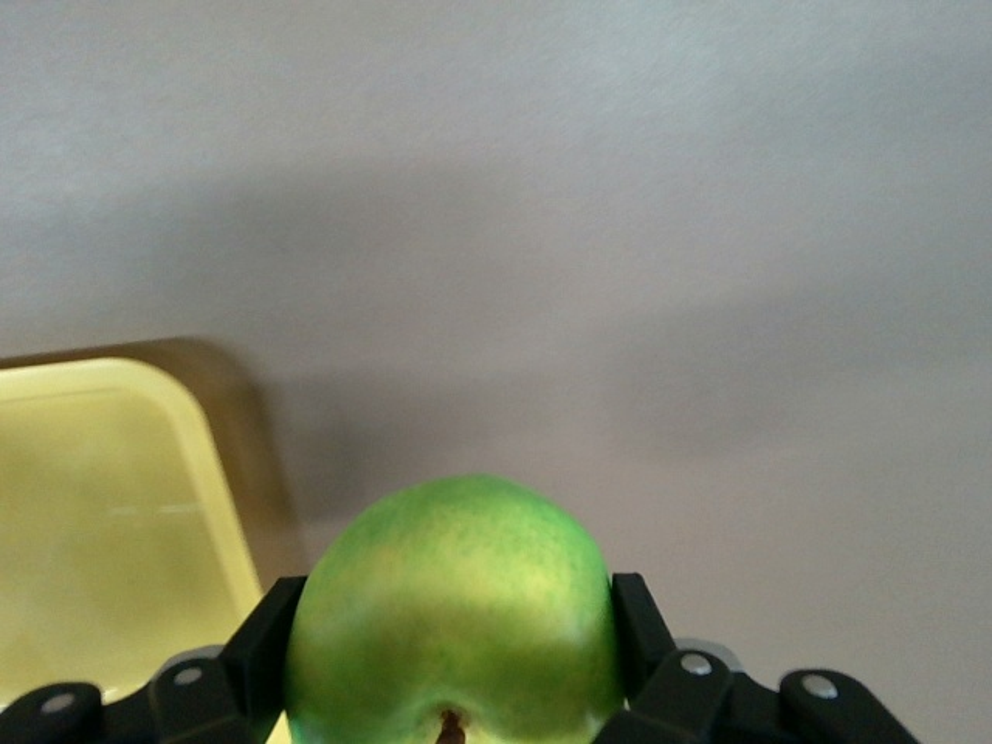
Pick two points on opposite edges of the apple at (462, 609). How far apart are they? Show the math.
Physical size ~ 6.8 cm
Edges: (296, 609), (613, 609)
Size in the image = 613 - 296 = 317 px
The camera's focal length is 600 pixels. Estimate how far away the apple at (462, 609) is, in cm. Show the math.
Distance from the camera = focal length * physical size / size in the image = 600 * 6.8 / 317 = 12.9 cm
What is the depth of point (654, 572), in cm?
35.8
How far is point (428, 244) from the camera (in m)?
0.28
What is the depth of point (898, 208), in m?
0.28
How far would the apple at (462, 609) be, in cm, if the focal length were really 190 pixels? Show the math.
Distance from the camera = focal length * physical size / size in the image = 190 * 6.8 / 317 = 4.1 cm
